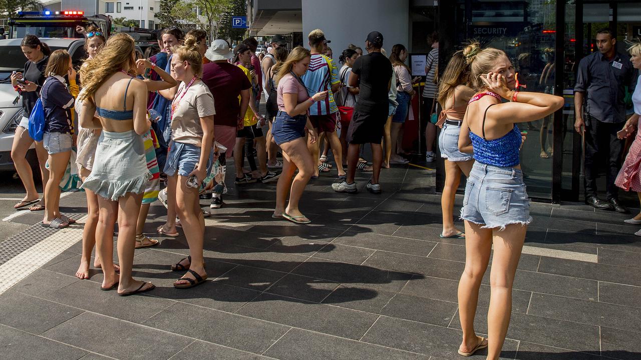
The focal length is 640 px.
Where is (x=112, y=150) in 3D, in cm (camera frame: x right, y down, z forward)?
(-148, -21, 455)

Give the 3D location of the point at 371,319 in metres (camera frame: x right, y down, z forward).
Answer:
(0.34, 0.92, 4.21)

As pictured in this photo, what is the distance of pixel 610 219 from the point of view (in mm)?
6879

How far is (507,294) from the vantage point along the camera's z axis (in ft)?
11.1

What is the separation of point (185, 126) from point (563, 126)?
485cm

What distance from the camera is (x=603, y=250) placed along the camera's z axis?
574cm

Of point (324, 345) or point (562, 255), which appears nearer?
point (324, 345)

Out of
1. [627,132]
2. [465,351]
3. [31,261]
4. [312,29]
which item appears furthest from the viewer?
[312,29]

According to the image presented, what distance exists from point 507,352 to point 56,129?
4.87m

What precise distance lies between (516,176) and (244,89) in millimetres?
4069

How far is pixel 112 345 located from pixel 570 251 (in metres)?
3.94

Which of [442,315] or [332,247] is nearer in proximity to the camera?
[442,315]

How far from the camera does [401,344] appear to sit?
3.84 meters

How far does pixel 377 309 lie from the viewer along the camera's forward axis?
14.4 feet

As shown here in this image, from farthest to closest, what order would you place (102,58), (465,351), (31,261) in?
(31,261) → (102,58) → (465,351)

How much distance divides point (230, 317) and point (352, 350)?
93cm

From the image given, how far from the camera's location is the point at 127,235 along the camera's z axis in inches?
181

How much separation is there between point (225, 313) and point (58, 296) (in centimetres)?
131

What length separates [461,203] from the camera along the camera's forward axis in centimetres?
769

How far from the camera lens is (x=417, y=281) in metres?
4.91

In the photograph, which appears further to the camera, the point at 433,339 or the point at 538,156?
the point at 538,156

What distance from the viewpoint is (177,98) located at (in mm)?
4961

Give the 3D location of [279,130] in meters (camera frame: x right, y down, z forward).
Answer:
(-0.42, -0.51, 6.53)
